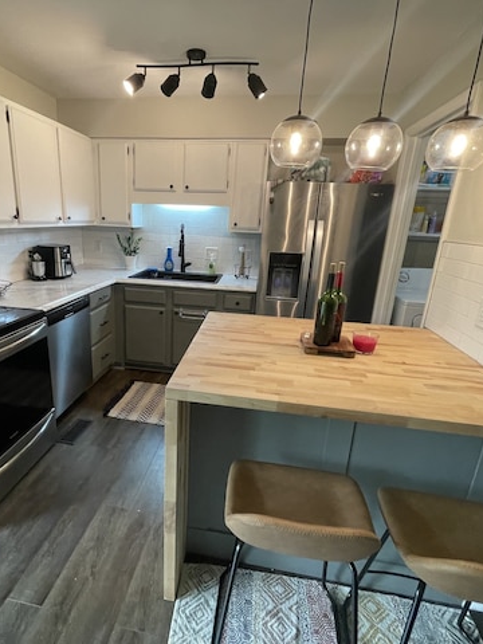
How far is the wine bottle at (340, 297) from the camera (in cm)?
146.8
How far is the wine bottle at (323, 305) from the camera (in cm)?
146.1
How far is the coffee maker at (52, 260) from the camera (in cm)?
298.2
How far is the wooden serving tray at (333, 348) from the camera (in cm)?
145.6
